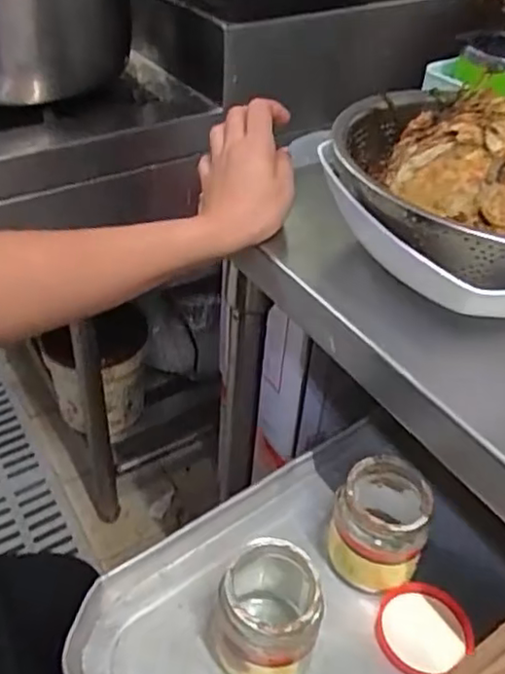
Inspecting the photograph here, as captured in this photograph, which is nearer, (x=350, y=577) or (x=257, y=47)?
(x=350, y=577)

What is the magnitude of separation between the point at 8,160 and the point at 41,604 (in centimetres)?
47.2

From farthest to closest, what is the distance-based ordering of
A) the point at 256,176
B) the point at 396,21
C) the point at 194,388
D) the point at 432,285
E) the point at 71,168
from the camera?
the point at 194,388 → the point at 396,21 → the point at 71,168 → the point at 256,176 → the point at 432,285

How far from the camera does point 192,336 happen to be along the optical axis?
1.22m

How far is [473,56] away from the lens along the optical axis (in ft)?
1.94

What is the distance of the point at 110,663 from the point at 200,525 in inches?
4.68

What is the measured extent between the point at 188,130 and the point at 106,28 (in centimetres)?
16.0

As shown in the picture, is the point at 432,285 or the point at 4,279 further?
the point at 432,285

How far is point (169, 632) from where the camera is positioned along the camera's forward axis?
47.0 centimetres

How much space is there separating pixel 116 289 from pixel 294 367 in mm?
459

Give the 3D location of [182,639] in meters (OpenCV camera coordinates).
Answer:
(-0.051, 0.215, 0.468)

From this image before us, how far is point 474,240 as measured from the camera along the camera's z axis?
1.262ft

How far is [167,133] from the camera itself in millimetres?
803

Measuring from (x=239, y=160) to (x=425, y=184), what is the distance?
0.471 ft

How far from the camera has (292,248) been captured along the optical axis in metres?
0.53

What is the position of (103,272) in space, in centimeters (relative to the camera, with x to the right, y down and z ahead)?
(-10.6, -4.6, 45.1)

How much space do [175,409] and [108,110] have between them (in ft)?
2.28

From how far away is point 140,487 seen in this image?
130.9cm

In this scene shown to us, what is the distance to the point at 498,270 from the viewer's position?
0.40 meters

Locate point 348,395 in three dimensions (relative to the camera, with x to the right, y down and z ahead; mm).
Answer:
(123, 75, 842)

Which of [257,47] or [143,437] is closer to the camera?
[257,47]

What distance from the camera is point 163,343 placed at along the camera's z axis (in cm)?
125.0

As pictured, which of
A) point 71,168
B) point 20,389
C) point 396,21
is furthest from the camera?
point 20,389
